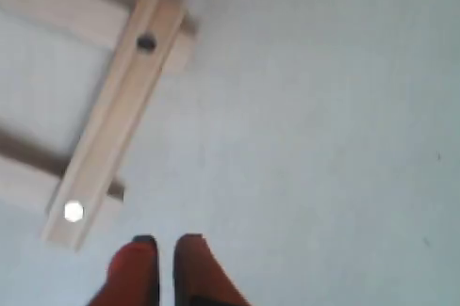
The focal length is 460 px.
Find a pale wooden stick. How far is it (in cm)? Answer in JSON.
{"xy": [153, 26], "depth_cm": 16.2}
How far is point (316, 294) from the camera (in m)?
0.203
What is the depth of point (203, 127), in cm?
18.5
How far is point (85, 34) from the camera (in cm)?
17.1
